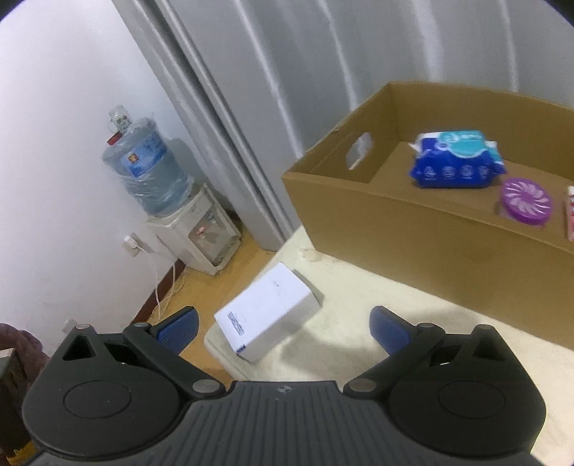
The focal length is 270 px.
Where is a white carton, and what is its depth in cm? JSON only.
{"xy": [278, 303], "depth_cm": 25.9}
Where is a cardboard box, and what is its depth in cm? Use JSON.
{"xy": [445, 243], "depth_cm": 17.4}
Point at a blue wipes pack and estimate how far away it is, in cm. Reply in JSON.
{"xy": [451, 159], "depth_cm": 28.1}
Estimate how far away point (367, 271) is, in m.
0.286
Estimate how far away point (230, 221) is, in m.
1.316
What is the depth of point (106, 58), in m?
0.738
